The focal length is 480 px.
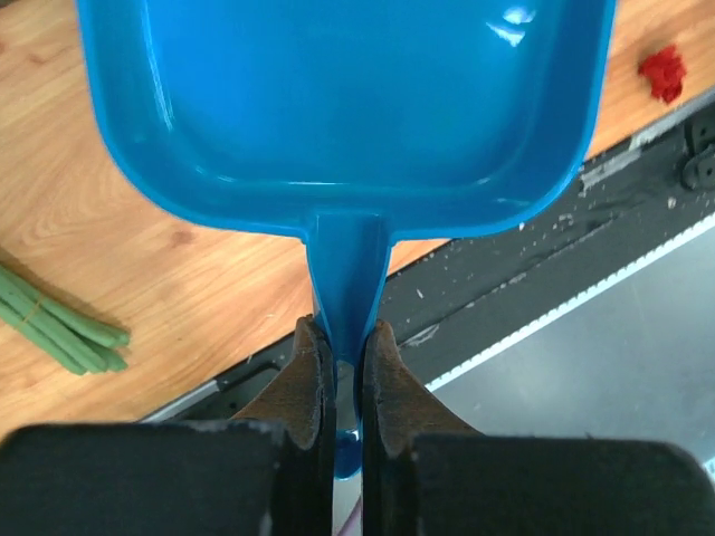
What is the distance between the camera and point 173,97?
0.401 ft

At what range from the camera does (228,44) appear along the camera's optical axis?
0.118m

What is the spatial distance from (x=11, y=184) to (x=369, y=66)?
308 mm

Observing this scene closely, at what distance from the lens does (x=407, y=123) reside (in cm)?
12.6

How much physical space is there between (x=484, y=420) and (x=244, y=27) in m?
0.460

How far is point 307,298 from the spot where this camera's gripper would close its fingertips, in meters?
0.257

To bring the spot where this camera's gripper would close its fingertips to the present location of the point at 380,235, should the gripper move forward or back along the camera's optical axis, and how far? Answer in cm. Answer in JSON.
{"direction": "back", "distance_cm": 2.8}

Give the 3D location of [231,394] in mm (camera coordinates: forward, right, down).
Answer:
(412, -108, 109)

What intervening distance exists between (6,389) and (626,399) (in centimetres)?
59.8

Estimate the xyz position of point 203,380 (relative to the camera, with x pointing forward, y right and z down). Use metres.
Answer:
(0.408, -0.130, 0.095)

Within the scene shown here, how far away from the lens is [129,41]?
0.372ft

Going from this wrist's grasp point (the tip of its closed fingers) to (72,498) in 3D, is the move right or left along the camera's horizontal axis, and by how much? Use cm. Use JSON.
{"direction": "left", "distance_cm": 1.6}

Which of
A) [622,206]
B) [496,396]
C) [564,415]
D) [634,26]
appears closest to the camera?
[634,26]

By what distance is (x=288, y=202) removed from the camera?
127 mm

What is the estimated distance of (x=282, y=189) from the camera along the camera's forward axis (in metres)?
0.131

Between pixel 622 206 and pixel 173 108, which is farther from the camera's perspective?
pixel 622 206

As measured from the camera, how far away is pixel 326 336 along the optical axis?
0.122 m

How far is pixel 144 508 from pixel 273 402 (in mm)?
54

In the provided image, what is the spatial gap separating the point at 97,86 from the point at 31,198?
0.898ft

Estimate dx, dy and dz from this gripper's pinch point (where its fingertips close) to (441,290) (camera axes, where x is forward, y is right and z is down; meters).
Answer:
(0.277, 0.076, 0.001)

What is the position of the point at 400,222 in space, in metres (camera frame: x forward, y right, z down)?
(0.121, 0.011, -0.011)

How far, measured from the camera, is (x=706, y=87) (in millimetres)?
414

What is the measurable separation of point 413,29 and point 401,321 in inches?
12.92

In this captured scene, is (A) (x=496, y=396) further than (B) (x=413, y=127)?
Yes

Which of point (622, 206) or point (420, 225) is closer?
point (420, 225)

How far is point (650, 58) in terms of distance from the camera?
1.264ft

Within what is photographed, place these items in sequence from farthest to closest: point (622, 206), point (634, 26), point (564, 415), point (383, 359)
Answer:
point (564, 415)
point (622, 206)
point (634, 26)
point (383, 359)
